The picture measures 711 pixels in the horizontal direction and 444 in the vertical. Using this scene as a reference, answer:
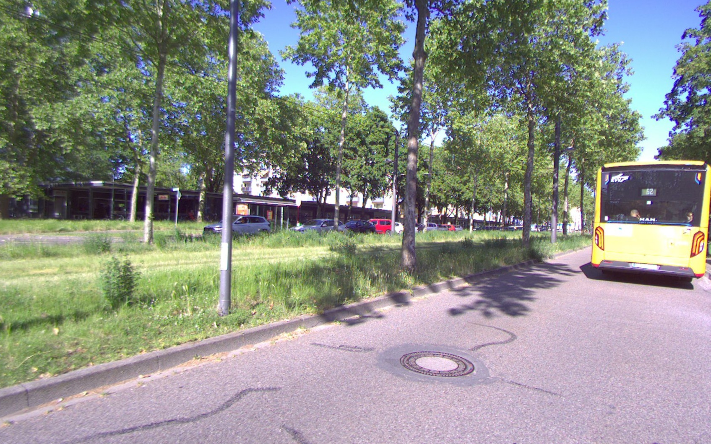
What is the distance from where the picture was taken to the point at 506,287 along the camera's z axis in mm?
9374

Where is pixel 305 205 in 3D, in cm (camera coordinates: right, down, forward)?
(-807, -257, 6682)

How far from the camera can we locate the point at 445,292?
8438 millimetres

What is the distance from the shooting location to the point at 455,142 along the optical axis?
47869 mm

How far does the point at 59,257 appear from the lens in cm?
1117

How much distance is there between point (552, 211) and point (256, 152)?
23.7 metres

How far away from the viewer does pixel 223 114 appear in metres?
5.38

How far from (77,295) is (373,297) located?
4413 millimetres

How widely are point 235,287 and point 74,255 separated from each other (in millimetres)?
7812

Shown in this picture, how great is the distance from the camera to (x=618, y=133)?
3626 cm

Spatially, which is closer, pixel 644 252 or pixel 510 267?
pixel 644 252

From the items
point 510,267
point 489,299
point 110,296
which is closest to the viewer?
point 110,296

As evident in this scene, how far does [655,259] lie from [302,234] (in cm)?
1498

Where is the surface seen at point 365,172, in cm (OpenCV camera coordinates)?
(122, -558, 4912)

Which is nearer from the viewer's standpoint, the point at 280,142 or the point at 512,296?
the point at 512,296

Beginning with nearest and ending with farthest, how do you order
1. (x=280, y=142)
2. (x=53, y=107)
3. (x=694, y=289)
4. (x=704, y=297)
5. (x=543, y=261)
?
(x=704, y=297) → (x=694, y=289) → (x=543, y=261) → (x=53, y=107) → (x=280, y=142)

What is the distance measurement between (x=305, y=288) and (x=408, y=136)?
17.1ft

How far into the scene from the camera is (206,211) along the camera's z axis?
50.6 metres

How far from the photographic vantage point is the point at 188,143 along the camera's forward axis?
4275cm

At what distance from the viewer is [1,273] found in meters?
8.13

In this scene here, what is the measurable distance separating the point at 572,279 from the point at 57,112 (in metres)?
31.9

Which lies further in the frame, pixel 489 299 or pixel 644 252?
pixel 644 252

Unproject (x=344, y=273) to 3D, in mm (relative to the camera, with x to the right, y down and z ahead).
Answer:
(-214, 1007, 8267)
